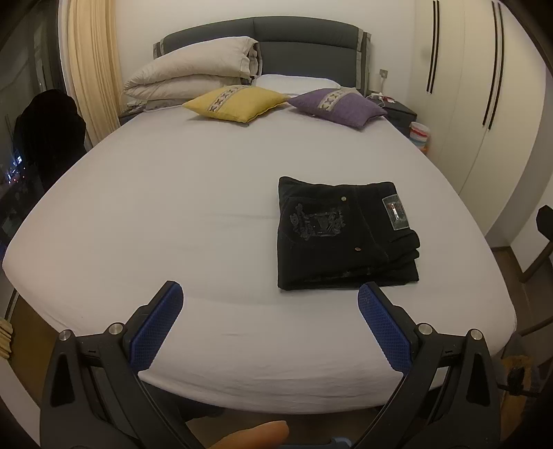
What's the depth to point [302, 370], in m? Approx. 0.17 meters.
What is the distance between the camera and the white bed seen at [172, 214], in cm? Approx. 37 centimeters.
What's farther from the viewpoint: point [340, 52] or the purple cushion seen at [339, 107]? Point [340, 52].
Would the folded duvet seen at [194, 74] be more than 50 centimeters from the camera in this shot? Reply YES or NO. YES.
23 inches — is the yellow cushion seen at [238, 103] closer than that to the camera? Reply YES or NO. NO.
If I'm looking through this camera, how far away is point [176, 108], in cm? Approx. 124 centimeters.
